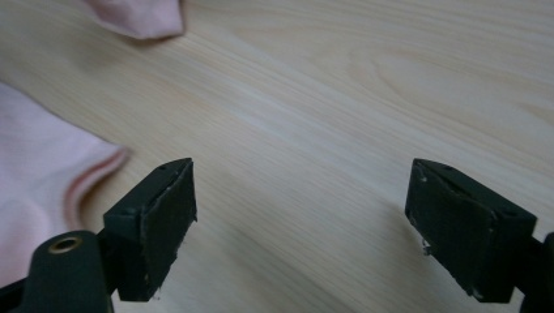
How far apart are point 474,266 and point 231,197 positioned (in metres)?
0.09

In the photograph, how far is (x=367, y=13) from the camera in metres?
0.17

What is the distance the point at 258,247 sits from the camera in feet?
0.37

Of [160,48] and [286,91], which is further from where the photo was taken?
[160,48]

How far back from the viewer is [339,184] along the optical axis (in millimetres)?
120

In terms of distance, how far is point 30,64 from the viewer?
0.643 ft

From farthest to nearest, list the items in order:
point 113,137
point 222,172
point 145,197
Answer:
point 113,137 → point 222,172 → point 145,197

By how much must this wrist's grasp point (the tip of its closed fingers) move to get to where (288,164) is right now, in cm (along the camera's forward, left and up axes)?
(1.5, 0.4, 0.3)

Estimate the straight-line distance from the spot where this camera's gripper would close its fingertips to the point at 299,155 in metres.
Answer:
0.02

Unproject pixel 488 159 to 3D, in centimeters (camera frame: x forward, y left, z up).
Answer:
(11.5, -8.7, -0.1)

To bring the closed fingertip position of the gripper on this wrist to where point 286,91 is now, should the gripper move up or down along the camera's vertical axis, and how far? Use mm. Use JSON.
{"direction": "up", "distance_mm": 40}

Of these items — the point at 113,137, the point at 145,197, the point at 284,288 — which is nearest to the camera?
the point at 145,197

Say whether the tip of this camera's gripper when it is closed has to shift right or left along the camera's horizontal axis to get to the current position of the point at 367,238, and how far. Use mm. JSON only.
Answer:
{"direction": "right", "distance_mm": 26}

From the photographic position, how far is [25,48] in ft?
0.68

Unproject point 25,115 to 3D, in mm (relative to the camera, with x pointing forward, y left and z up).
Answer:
(169, 151, 25)

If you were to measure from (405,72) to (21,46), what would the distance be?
26.5 centimetres

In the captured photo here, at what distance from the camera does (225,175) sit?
0.426 ft

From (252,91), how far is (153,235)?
102 millimetres

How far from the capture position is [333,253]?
0.350ft

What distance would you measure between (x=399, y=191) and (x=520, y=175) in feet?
0.15

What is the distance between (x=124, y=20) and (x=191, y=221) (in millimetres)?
172

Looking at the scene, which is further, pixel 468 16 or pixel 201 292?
pixel 468 16

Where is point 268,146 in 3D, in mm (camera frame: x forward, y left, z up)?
(134, 4, 4)

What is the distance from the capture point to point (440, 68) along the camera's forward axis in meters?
0.14

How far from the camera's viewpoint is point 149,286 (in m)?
0.07

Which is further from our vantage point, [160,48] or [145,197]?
[160,48]

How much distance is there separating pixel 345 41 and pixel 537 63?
92 mm
